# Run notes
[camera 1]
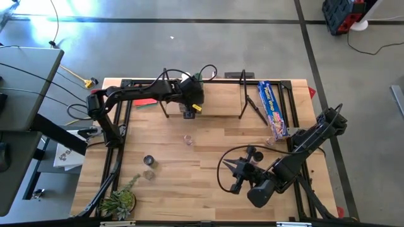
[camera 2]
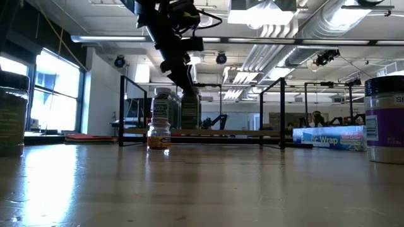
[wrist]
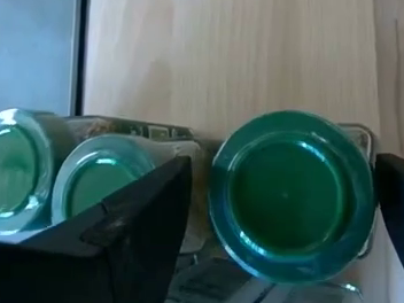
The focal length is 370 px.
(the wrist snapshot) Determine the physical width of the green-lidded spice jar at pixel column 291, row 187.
1.7 inches, roughly.
